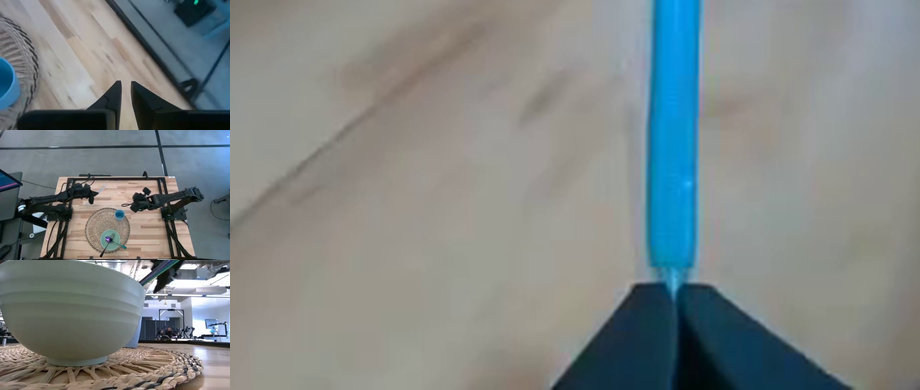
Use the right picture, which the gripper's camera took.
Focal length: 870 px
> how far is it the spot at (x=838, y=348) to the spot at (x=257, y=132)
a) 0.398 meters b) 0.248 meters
b) 0.248 meters
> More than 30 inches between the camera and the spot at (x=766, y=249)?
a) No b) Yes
a) No
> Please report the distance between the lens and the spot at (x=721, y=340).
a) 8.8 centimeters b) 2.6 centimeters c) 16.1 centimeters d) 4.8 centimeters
a) 8.8 centimeters
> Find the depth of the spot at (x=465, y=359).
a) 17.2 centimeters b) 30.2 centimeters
b) 30.2 centimeters
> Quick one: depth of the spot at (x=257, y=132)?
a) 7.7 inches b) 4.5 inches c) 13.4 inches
c) 13.4 inches
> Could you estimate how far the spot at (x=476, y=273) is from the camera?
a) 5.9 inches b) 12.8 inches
b) 12.8 inches
